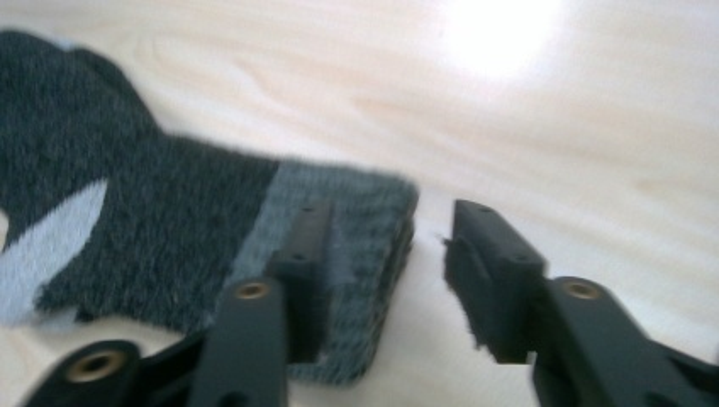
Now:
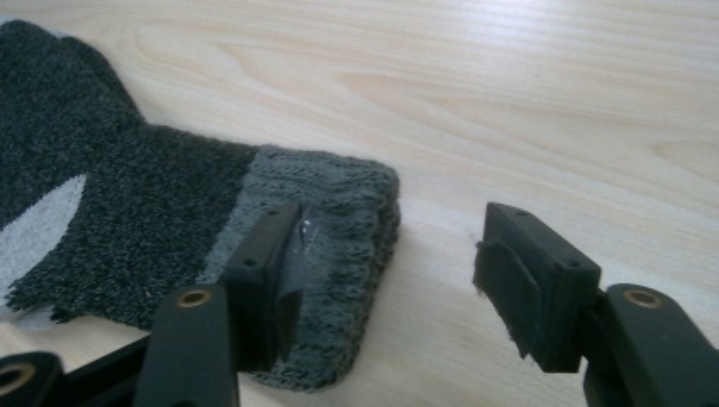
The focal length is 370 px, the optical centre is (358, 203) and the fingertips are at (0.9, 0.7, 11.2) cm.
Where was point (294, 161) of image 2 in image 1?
[317, 175]
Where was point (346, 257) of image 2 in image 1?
[369, 261]
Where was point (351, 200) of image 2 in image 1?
[377, 210]
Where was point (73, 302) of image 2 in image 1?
[101, 306]
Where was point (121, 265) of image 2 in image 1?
[147, 271]
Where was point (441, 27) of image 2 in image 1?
[447, 61]
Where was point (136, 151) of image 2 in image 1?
[157, 161]
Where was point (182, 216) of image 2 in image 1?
[206, 223]
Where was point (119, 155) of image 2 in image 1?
[140, 164]
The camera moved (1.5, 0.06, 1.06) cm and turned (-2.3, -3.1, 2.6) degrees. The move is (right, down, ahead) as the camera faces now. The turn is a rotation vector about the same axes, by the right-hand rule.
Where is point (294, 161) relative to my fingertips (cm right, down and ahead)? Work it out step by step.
In image 1: (317, 175)
Lens distortion: small
Corrected for the turn = (317, 175) rotated by (2.3, 3.1, -2.6) degrees = (335, 162)
Parallax in x = 335 - 294 = 41 px
Pixels from centre = 335 - 358 = -23 px
Depth = (focal length * move right - pixels from centre * move ahead) / parallax = (370 * 1.5 - (-23) * 1.06) / 41 = (555 - (-24.38)) / 41 = 579.38 / 41 = 14.1 cm
Right of the camera = (x - centre x) * depth / focal length = (294 - 358) * 14.1 / 370 = -2.4 cm
Down from the camera = (y - centre y) * depth / focal length = (161 - 203) * 14.1 / 370 = -1.6 cm
From the fingertips = (right, down, depth) - fingertips = (-2.4, -1.6, 14.1) - (0.9, 0.7, 11.2) = (-3.3, -2.3, 2.9) cm
If I closed now, would that point be between the fingertips? no
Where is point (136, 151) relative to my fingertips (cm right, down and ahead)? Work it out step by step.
In image 1: (157, 161)
Lens distortion: small
Corrected for the turn = (157, 161) rotated by (2.3, 3.1, -2.6) degrees = (179, 156)
Parallax in x = 179 - 136 = 43 px
Pixels from centre = 179 - 358 = -179 px
Depth = (focal length * move right - pixels from centre * move ahead) / parallax = (370 * 1.5 - (-179) * 1.06) / 43 = (555 - (-189.74)) / 43 = 744.74 / 43 = 17.3 cm
Right of the camera = (x - centre x) * depth / focal length = (136 - 358) * 17.3 / 370 = -10.4 cm
Down from the camera = (y - centre y) * depth / focal length = (151 - 203) * 17.3 / 370 = -2.4 cm
From the fingertips = (right, down, depth) - fingertips = (-10.4, -2.4, 17.3) - (0.9, 0.7, 11.2) = (-11.3, -3.1, 6.1) cm
If I closed now, would that point be between the fingertips? no
